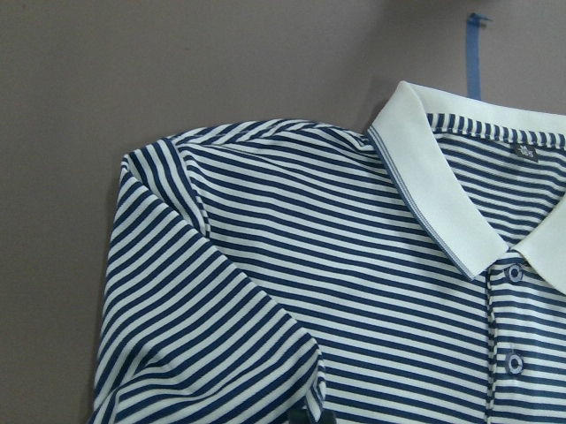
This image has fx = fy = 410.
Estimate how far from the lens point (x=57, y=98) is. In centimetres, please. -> 21.5 cm
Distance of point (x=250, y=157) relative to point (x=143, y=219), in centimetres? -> 6.4 cm
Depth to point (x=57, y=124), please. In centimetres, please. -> 21.2 cm
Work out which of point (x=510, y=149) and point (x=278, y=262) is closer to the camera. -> point (x=278, y=262)
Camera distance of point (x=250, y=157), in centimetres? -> 22.2 cm
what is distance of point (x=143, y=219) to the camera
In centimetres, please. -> 19.8 cm
